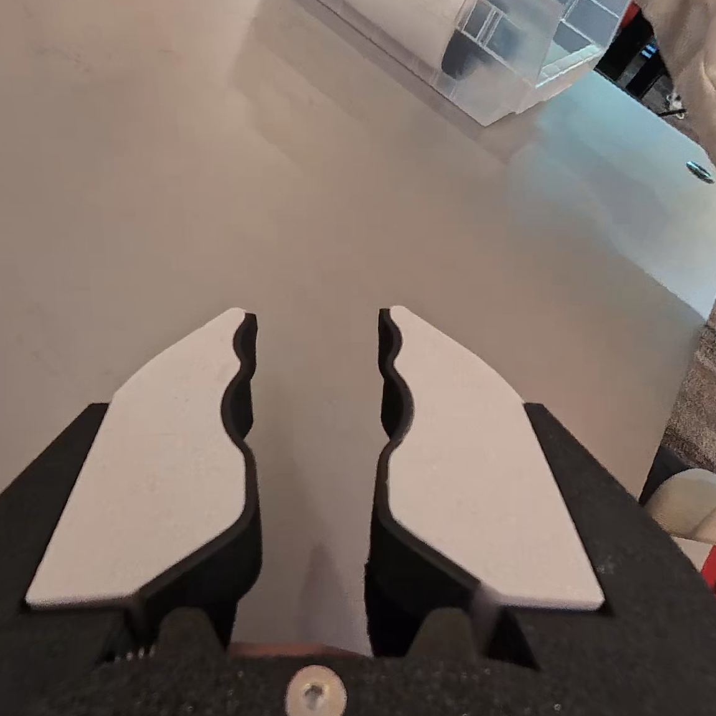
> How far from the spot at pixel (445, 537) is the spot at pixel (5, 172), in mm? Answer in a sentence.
The Euclidean distance from the spot at pixel (5, 172) to the spot at pixel (445, 537) measures 267 mm.
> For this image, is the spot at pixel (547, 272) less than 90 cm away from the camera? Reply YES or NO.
YES.
